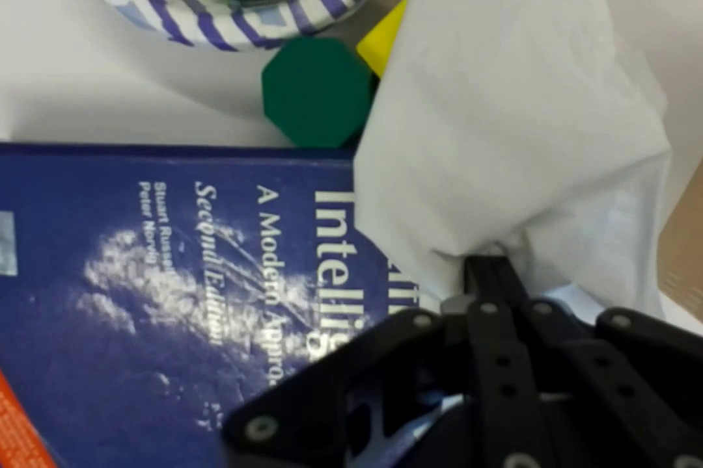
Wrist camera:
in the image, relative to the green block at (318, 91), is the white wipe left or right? right
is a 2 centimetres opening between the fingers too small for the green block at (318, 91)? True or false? true
